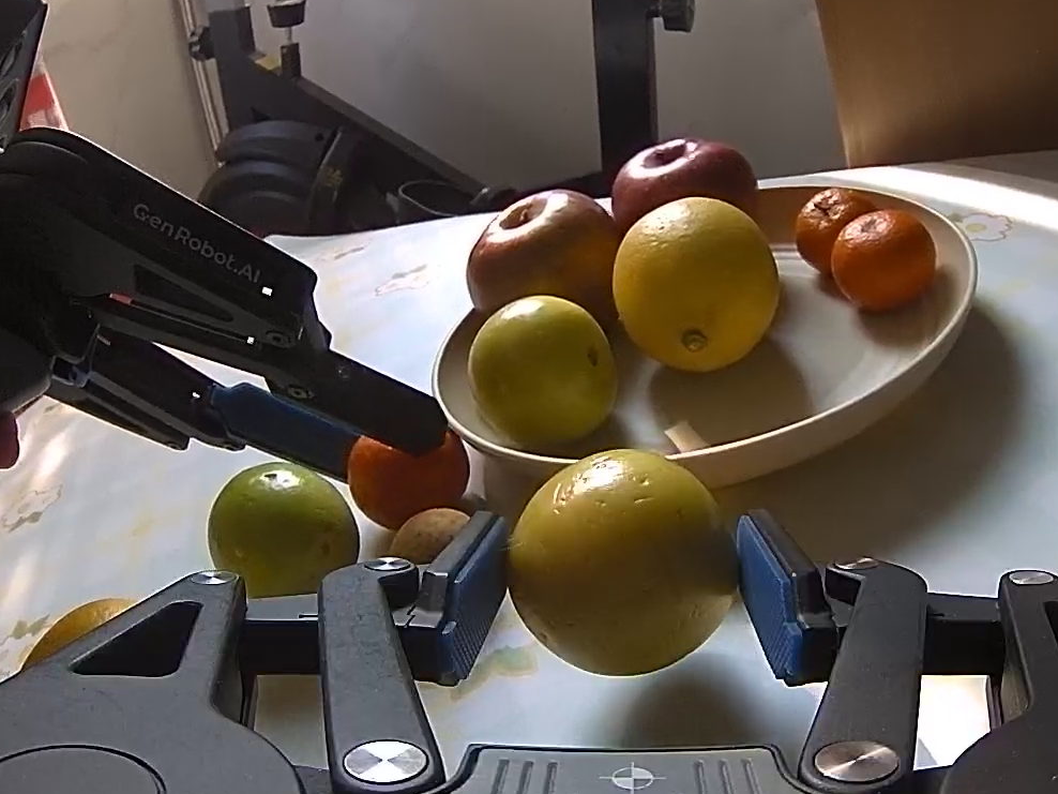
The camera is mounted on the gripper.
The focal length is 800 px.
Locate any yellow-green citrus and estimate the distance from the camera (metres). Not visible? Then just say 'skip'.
<617, 562>, 0.121m
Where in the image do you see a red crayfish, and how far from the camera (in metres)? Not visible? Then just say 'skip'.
skip
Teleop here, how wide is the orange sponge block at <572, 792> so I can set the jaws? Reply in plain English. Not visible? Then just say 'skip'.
skip
